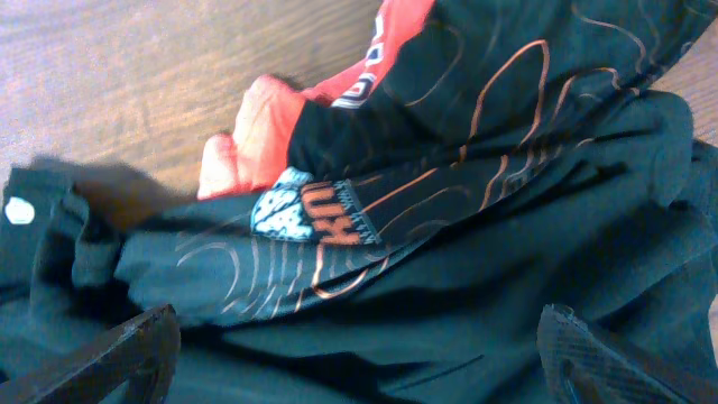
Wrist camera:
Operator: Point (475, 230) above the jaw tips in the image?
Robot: yes
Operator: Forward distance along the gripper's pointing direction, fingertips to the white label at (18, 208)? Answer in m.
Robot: 0.165m
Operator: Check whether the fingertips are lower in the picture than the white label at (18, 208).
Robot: yes
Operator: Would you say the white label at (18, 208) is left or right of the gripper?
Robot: left
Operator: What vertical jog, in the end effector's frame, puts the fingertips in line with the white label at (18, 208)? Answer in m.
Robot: down by 0.044m
